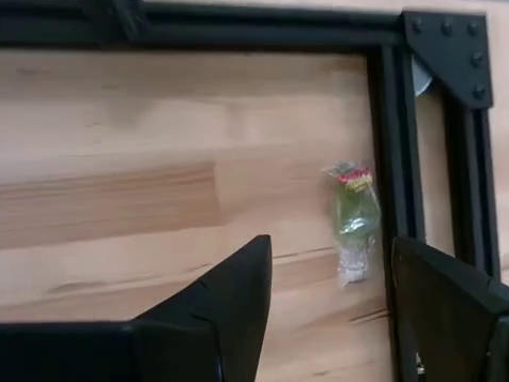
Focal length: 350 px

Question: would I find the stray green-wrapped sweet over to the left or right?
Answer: Right.

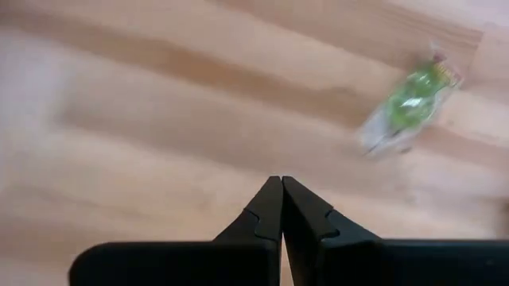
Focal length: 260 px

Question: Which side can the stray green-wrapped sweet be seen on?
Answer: Right.

